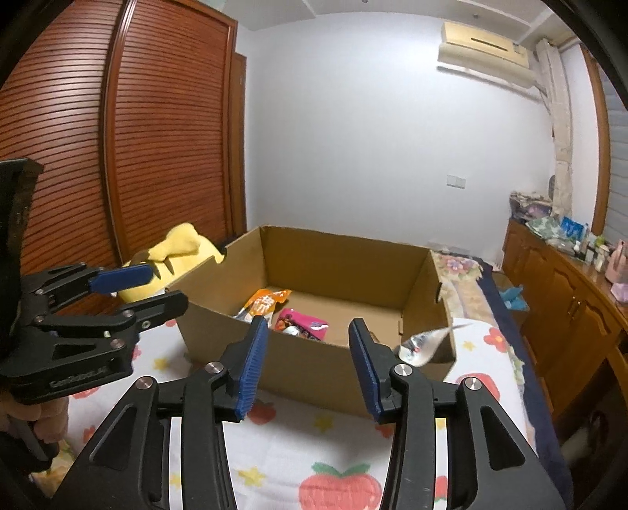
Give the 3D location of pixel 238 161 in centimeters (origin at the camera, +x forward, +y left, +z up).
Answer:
(206.1, 64.6, 91.5)

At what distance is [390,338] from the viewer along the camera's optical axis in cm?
34.2

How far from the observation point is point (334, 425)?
0.222 m

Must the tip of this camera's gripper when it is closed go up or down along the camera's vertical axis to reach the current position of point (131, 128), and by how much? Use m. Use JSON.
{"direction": "up", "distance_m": 0.519}

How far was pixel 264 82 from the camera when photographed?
1791 millimetres

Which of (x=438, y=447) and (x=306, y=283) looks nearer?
(x=438, y=447)

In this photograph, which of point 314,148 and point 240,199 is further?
point 240,199

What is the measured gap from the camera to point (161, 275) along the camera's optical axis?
62.5 cm

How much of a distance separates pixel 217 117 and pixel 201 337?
46.75 inches

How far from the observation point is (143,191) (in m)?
0.750

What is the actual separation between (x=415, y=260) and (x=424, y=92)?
73.51 inches

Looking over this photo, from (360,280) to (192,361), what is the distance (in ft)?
0.979

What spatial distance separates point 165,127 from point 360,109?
1.526 metres

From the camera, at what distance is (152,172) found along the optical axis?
77.3 centimetres

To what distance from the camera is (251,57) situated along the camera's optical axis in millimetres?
1698

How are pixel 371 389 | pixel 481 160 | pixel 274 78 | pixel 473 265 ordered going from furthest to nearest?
1. pixel 274 78
2. pixel 481 160
3. pixel 473 265
4. pixel 371 389

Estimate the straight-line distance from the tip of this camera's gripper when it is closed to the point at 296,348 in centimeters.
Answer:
7.9

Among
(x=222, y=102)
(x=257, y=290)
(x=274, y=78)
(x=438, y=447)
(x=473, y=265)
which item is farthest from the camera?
(x=274, y=78)

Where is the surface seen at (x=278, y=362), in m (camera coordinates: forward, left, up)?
(0.217, 0.028, -0.098)

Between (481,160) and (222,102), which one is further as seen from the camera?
(481,160)

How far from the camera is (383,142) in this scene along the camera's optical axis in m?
1.731

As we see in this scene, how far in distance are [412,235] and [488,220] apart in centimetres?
72.8

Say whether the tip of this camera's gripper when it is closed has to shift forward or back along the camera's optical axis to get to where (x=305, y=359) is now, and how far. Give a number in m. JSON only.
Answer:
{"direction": "forward", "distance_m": 0.072}

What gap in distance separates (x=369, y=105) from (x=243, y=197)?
1.454 m

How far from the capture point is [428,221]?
73.36 inches

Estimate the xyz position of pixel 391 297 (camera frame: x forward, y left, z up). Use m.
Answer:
(0.400, -0.145, -0.066)

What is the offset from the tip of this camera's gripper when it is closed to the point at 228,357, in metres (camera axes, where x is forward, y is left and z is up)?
(-0.042, 0.033, -0.002)
